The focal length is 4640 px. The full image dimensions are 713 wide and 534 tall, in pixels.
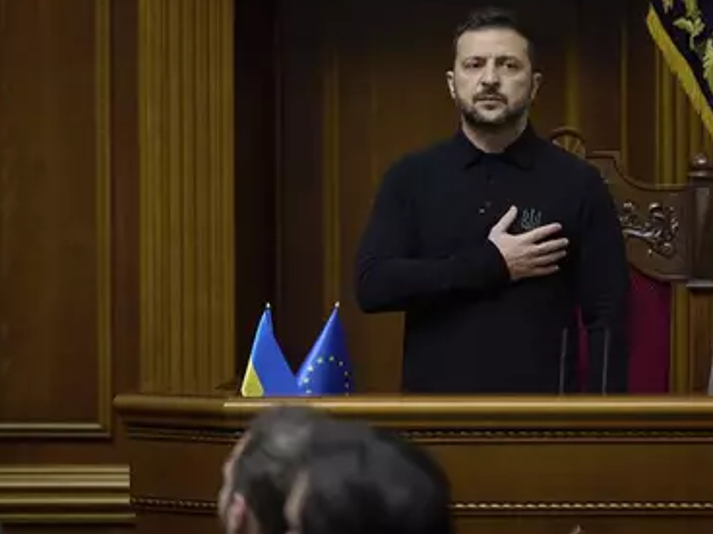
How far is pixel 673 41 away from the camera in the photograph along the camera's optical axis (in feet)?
38.0

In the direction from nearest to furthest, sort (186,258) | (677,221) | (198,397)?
(198,397) < (677,221) < (186,258)

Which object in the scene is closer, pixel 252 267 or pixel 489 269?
pixel 489 269

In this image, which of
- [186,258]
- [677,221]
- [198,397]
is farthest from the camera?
[186,258]

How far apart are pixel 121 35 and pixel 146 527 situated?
380cm

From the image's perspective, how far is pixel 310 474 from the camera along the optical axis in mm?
5011

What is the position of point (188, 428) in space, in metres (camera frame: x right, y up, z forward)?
(-0.31, -0.30, 8.54)

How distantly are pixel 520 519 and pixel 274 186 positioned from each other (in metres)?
5.06

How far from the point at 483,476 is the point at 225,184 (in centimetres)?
390

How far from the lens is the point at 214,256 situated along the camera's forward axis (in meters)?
12.2

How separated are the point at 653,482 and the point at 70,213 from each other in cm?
420

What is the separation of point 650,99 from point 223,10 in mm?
1522

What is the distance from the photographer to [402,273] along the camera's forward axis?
9.03 m

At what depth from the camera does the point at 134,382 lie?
12301 millimetres

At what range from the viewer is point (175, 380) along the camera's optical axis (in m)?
12.2

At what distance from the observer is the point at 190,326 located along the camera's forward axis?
1223cm

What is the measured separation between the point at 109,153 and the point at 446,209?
10.2ft

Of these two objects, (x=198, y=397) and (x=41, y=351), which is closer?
(x=198, y=397)

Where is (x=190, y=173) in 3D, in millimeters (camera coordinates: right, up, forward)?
(-435, 247, 12208)

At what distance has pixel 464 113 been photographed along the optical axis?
9.37 m

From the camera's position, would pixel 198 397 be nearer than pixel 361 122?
Yes

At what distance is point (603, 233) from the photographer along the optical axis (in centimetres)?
926

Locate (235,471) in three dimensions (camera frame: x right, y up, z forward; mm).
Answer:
(-149, -252, 5723)
